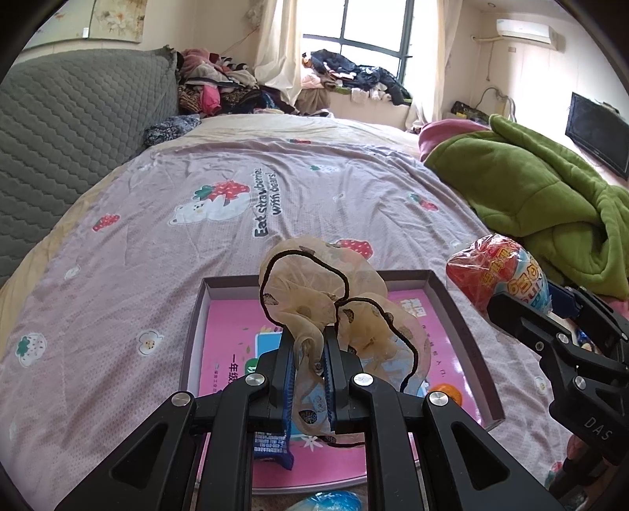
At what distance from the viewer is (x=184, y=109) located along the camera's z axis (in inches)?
45.72

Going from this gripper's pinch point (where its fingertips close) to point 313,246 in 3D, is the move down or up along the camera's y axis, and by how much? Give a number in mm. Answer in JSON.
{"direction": "up", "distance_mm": 46}

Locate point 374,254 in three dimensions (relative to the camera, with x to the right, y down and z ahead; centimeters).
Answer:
(10.1, -2.5, 37.3)

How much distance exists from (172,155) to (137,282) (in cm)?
56.3

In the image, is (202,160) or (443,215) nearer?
(443,215)

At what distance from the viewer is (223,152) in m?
0.64

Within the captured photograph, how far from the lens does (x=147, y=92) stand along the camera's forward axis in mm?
755

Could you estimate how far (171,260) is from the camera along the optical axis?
31.3cm

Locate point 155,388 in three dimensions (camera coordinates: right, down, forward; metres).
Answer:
(-0.157, 0.119, 0.186)

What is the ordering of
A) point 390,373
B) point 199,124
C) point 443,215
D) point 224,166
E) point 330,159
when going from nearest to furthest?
point 390,373 < point 443,215 < point 224,166 < point 330,159 < point 199,124

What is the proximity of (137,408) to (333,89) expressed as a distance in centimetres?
282.4

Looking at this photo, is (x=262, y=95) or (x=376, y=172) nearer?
(x=376, y=172)

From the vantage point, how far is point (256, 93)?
4.614 ft

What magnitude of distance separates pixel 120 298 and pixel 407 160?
2.699 feet

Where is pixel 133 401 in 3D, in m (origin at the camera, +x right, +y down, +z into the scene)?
(-0.177, 0.131, 0.167)

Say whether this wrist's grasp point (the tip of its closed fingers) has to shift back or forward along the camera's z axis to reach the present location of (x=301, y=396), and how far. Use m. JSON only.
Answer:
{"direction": "back", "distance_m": 0.032}

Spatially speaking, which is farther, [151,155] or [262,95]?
[262,95]

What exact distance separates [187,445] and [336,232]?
14.88 inches

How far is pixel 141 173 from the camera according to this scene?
52.2cm

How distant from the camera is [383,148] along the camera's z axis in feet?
2.62

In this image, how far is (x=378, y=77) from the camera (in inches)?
78.68

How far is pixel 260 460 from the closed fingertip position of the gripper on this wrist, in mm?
130

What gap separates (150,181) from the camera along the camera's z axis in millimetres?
488

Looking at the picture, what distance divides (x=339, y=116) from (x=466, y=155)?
2187 millimetres

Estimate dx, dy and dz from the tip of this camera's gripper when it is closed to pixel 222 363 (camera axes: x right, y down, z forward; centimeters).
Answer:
(-8.9, 6.0, 9.3)

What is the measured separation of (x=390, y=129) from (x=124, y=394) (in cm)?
161.7

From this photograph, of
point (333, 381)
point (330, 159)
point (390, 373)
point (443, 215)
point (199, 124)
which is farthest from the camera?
point (199, 124)
